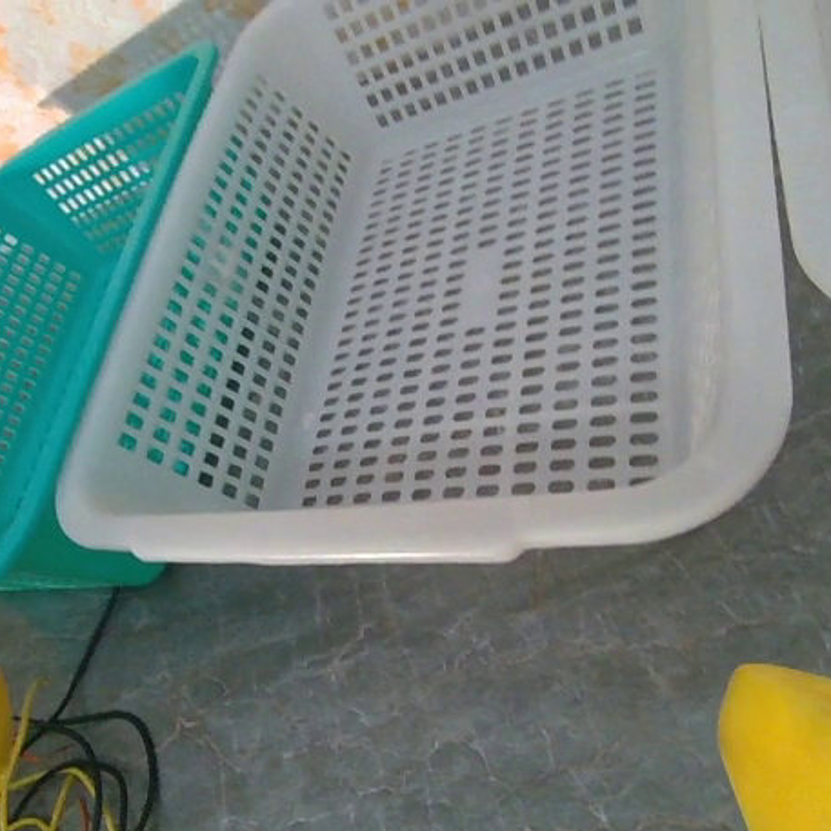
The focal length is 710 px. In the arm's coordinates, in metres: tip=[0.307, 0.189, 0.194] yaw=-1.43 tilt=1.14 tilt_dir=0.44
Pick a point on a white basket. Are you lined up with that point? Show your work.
White basket: pixel (455, 313)
Going straight down, the gripper lands at: (673, 818)
Gap right in the image ≈ -0.052 m
Gap up in the image ≈ 0.227 m
Image right, in the arm's axes = (cos(yaw), sin(yaw)) = (cos(-1.43), sin(-1.43)) = (0.140, -0.990)
Image up, in the arm's axes = (-sin(yaw), cos(yaw)) = (0.990, 0.140)
Move = gap right · image right + gap up · image up = -0.052 · (0.140, -0.990) + 0.227 · (0.990, 0.140) = (0.217, 0.083) m
Goal = tip + move = (0.307, 0.189) + (0.217, 0.083) = (0.524, 0.272) m
Distance to move = √(0.217² + 0.083²) = 0.232 m
Lined up (within 0.02 m)? 0.232 ≥ 0.02, so no
